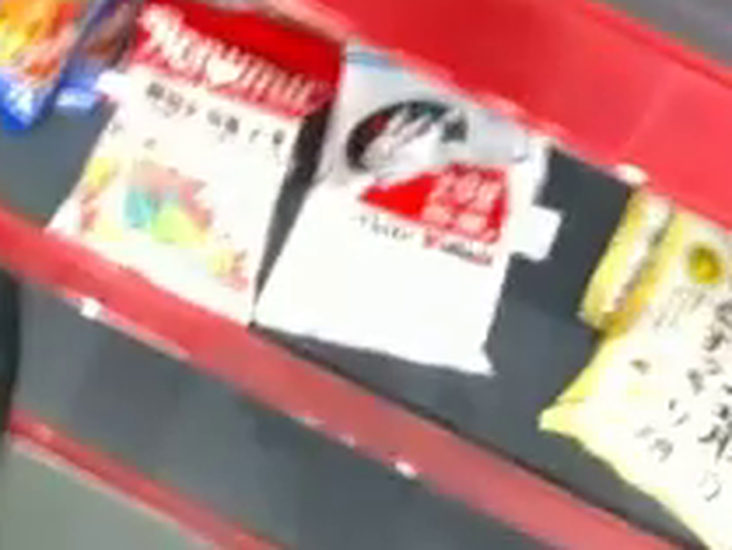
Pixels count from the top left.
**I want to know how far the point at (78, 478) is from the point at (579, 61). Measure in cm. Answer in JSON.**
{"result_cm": 90.8}

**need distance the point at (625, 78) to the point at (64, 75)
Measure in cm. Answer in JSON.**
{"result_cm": 45.0}

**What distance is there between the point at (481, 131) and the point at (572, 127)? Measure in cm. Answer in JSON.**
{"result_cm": 38.5}

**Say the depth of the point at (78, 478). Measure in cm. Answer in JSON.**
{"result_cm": 110.6}

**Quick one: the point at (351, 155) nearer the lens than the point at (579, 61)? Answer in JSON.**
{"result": false}

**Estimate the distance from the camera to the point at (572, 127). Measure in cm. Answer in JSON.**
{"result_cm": 31.2}

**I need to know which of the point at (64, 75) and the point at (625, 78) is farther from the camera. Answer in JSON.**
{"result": "point at (64, 75)"}

